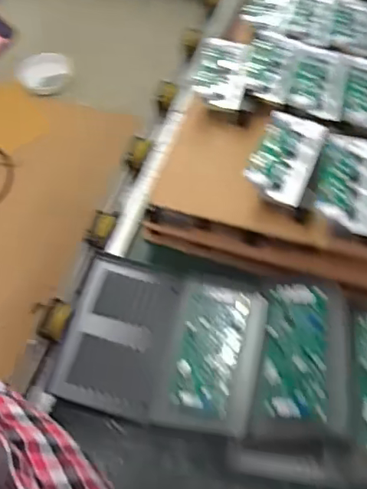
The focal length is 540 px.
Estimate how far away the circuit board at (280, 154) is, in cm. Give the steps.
Endpoints: (301, 118), (267, 201)
True size ≈ 10.4 cm
Size in the image = √((301 - 267)² + (201 - 118)²) = 90 px
Depth = focal length × true size / size in the image = 540 × 10.4 / 90 = 62.4 cm
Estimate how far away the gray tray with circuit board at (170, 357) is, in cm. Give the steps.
Endpoints: (67, 328), (257, 371)
True size ≈ 22.6 cm
Size in the image = √((257 - 67)² + (371 - 328)²) = 195 px
Depth = focal length × true size / size in the image = 540 × 22.6 / 195 = 62.6 cm
